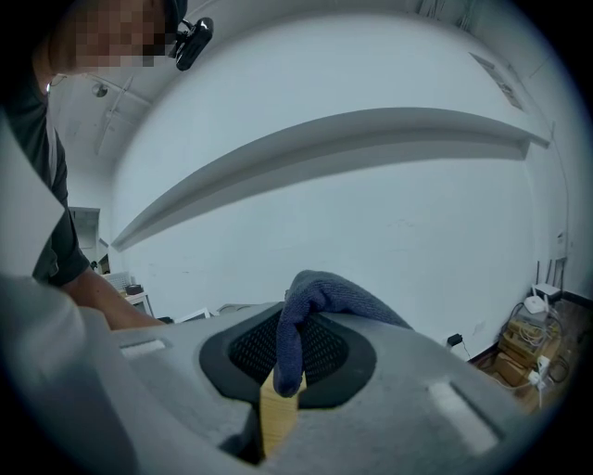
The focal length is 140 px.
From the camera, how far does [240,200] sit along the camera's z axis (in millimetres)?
662

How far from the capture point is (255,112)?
0.45 meters

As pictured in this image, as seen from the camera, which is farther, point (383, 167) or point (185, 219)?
point (185, 219)

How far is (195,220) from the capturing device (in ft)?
2.49

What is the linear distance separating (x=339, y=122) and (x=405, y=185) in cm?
35.5

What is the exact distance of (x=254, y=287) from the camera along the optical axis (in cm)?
66.6

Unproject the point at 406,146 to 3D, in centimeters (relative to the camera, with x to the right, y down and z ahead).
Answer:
(47.7, -38.5, 45.0)

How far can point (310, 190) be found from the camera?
0.57 meters

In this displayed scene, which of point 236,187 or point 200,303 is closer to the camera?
point 236,187

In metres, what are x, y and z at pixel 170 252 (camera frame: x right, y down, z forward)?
(-0.950, 0.134, 0.855)

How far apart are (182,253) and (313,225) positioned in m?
0.90

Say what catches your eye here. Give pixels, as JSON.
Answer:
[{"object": "cloth", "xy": [315, 298]}]

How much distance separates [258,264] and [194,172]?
0.54m

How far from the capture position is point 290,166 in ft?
1.93

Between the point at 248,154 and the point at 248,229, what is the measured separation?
341 millimetres

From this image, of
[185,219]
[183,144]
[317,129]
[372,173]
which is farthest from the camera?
[185,219]

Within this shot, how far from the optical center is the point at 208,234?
0.73 meters

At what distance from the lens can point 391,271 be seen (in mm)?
494
